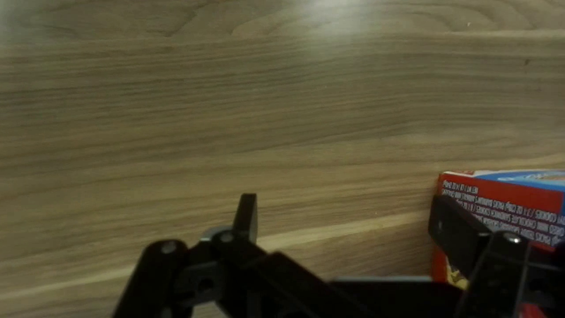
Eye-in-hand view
In this image, the depth of the spot at pixel column 442, row 183 is roughly 306 mm.
The range from the camera to the spot at pixel column 96, row 248 is 244 mm.
The distance from the camera to the spot at pixel column 389, row 109 comes out to 293 mm.
